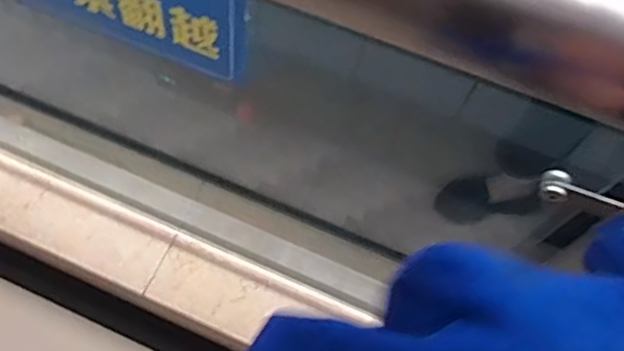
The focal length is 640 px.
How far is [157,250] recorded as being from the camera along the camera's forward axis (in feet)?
4.122

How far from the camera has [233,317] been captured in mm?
1211

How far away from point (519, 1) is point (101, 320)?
118.4 centimetres

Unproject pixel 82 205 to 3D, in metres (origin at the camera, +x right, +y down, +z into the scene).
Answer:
(-0.476, 0.062, 1.269)

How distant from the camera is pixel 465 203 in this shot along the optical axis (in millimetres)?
1431

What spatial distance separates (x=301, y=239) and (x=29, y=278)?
592mm

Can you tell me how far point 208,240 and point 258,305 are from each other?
0.168 m

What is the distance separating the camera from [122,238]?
49.83 inches

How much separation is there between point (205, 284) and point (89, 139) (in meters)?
0.392

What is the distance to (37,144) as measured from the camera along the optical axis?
129.5 centimetres

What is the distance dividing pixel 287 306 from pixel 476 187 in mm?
497

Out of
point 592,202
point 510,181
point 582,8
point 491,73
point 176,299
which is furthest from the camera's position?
point 510,181

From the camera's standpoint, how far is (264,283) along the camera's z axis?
1.242 m

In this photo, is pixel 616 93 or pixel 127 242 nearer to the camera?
pixel 616 93

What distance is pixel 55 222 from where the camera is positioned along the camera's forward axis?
1257 mm

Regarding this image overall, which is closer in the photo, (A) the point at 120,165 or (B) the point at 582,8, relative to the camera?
(B) the point at 582,8

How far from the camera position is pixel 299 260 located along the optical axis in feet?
4.158

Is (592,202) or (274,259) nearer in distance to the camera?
(592,202)

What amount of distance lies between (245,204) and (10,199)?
48.9cm

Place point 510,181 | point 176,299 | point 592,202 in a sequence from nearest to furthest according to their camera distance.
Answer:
point 592,202
point 176,299
point 510,181

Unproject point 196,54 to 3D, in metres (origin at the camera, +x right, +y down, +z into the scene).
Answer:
(-0.125, -0.129, 0.671)

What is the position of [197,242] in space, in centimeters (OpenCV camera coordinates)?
(-23.6, 13.6, 126.9)

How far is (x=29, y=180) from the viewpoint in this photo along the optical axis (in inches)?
50.51
